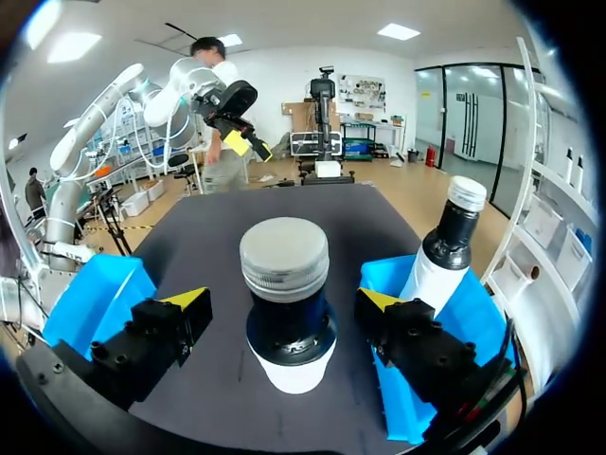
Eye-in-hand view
Camera-to-bottle at (286, 303) range in cm? Answer: 8.0 cm.
How much larger is the depth of the point at (197, 234) than that of the point at (213, 321) in cm? Answer: 19.1 cm.
What is the distance between the point at (246, 263) and the bottle at (286, 303), measured point to point in cm? Answer: 2.4 cm.
I need the depth offset of the point at (355, 82) relative to the point at (437, 276), please. Measure in cm. Answer: 317.4 cm.
Could you work out the distance between the point at (213, 321) and the point at (197, 234) in cm? Answer: 25.0 cm.
Which one is more distant from the lens: the point at (384, 115) or the point at (246, 263)? Answer: The point at (384, 115).
